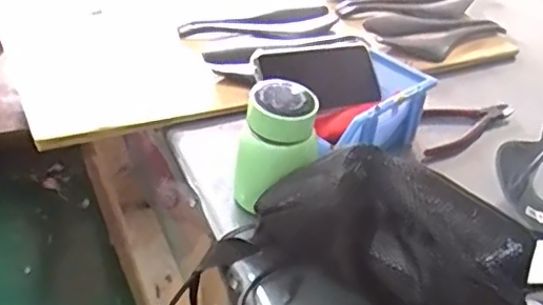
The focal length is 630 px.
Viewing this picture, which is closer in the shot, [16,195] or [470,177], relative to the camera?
[470,177]

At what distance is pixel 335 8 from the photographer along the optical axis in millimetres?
1010

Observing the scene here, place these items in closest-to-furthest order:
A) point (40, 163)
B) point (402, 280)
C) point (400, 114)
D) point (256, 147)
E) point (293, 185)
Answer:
point (402, 280) < point (293, 185) < point (256, 147) < point (400, 114) < point (40, 163)

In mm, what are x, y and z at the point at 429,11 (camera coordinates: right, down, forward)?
(256, -229, 1029)

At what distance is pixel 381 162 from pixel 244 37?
0.427 metres

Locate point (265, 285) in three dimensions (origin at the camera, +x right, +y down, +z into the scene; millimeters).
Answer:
(-5, 117, 547)

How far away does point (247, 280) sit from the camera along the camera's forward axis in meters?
0.558

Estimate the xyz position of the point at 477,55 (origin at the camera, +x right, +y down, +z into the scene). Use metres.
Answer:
(0.306, -0.145, 0.947)

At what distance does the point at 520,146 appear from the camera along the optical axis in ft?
2.259

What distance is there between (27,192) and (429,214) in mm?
1755

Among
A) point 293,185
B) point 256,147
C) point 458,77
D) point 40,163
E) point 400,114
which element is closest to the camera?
point 293,185

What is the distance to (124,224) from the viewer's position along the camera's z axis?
1625 millimetres

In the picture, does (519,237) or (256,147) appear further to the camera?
(256,147)

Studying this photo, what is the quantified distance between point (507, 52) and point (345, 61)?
13.96 inches

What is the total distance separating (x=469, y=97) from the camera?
2.731 feet

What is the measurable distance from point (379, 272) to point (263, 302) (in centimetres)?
11.1

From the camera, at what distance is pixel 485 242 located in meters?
0.499

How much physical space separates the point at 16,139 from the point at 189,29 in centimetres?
127.3

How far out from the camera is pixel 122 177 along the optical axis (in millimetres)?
1696

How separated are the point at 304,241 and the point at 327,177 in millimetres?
59

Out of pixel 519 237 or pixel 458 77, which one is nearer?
pixel 519 237

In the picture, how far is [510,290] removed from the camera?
496mm

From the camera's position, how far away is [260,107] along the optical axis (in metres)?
0.571
